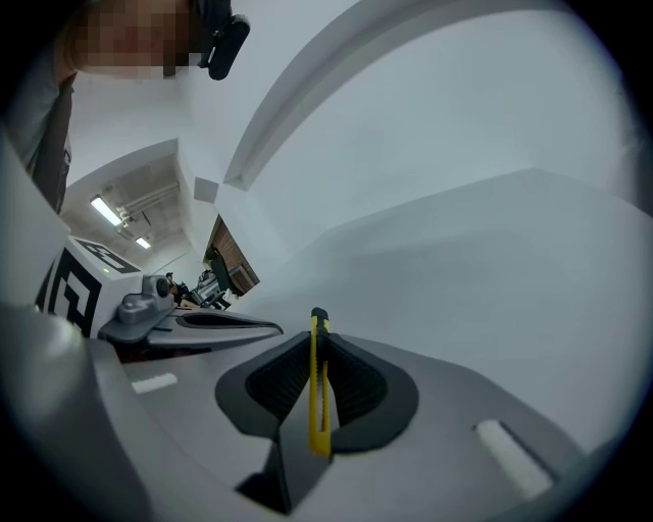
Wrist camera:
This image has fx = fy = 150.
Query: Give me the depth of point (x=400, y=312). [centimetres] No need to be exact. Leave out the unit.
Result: 16
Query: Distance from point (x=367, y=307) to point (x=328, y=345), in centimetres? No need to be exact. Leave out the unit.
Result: 11
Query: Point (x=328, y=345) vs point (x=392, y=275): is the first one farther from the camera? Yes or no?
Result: No.
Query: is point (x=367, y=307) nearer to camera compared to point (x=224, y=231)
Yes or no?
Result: Yes.
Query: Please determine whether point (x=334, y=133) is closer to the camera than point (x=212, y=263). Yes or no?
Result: Yes.
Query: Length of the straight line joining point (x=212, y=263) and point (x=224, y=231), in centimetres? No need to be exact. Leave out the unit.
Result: 61
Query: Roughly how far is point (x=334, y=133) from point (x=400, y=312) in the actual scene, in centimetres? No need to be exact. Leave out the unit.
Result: 75
